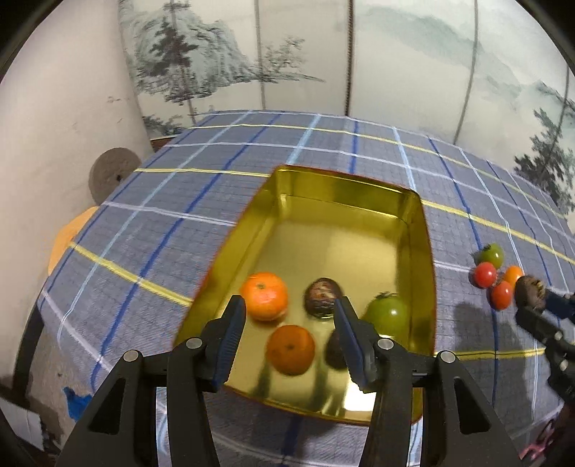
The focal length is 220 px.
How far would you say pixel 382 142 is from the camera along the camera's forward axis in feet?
1.356

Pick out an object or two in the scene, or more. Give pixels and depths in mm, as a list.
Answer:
- smooth green tomato [388,314]: 151 mm
- shiny gold tin [428,259]: 167 mm

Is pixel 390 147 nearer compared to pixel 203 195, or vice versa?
pixel 203 195

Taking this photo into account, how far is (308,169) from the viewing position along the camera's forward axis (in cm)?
25.2

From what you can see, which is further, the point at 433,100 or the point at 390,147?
the point at 433,100

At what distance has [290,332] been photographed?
5.96 inches

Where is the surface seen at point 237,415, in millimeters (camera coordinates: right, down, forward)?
(-40, 135, 131)

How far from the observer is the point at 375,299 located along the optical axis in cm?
16.6

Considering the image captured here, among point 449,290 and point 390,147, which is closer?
point 449,290

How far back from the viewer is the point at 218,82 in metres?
0.944

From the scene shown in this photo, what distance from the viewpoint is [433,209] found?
27.4 centimetres

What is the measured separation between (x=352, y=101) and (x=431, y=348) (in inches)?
35.34

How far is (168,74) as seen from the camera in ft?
2.962

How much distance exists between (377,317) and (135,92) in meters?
1.835

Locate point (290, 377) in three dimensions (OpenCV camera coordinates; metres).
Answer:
(0.002, 0.107, 0.153)

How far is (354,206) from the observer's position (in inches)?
10.60

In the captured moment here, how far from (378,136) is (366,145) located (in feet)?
0.249

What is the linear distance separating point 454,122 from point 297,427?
1055mm
